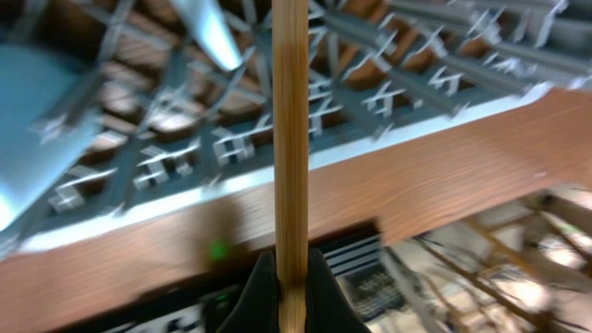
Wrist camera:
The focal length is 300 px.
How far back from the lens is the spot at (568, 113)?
373 mm
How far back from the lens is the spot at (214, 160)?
232 mm
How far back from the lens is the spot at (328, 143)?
259 mm
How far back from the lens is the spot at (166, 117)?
228 mm
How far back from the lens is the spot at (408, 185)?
358 mm
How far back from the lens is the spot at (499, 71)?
213 mm
